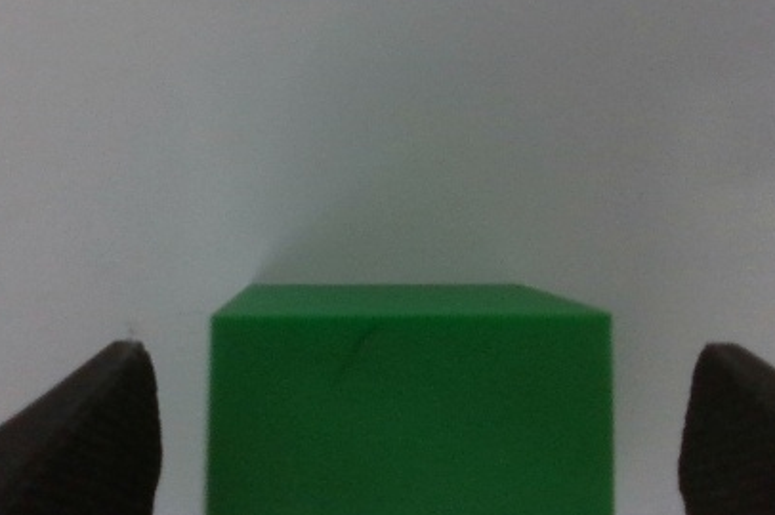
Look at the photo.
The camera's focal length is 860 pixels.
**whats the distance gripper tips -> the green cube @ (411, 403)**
1.0 cm.

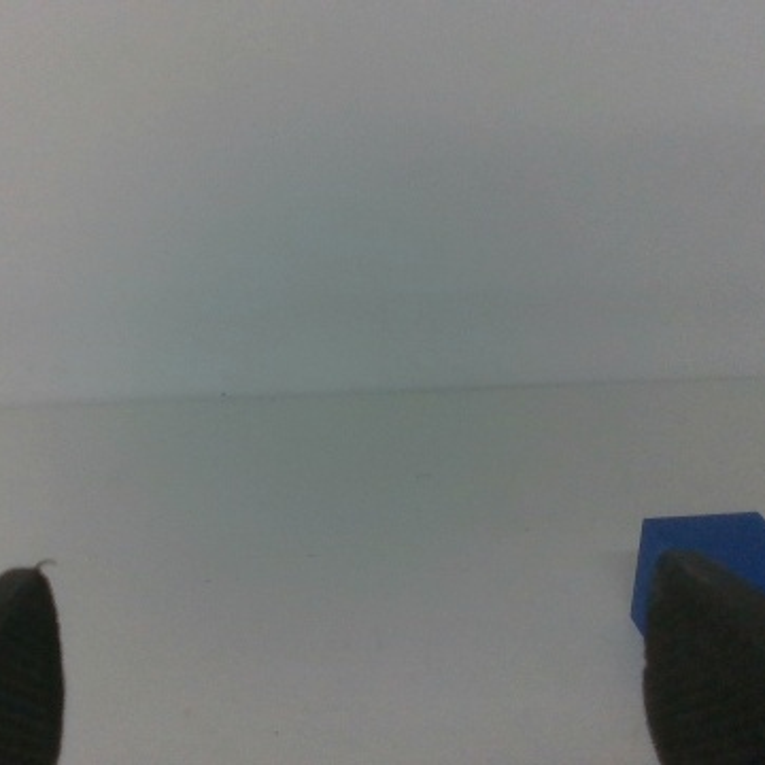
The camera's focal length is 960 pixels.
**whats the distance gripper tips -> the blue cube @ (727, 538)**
31.8 cm.

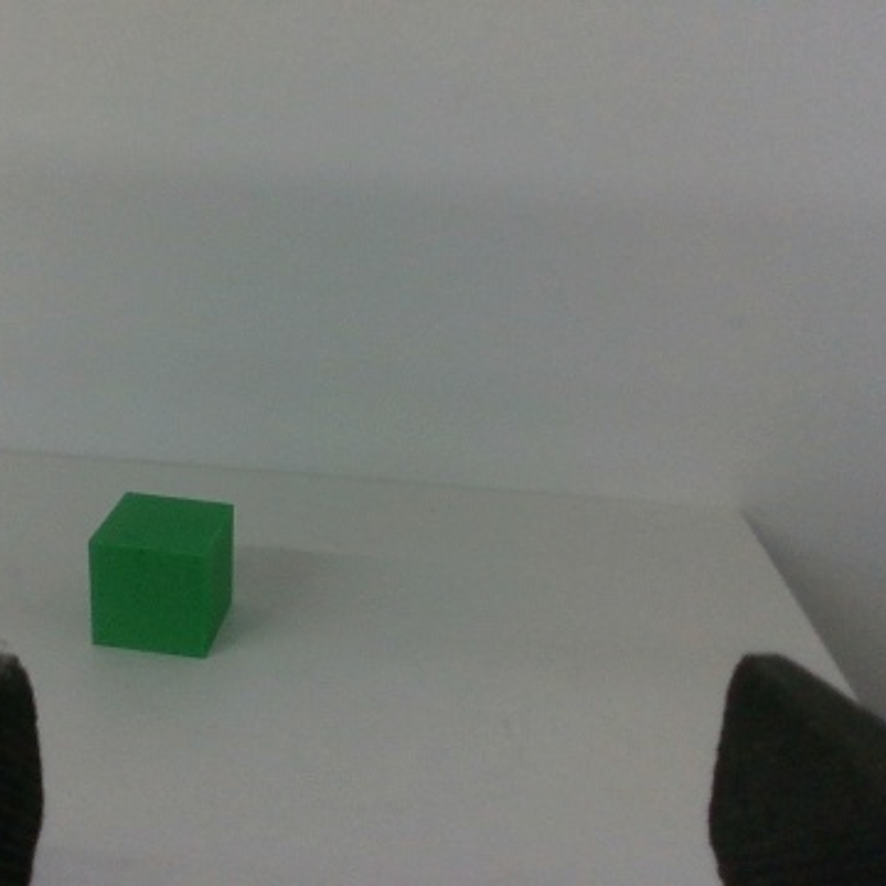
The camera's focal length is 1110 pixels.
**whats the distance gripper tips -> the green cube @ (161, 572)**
35.6 cm.

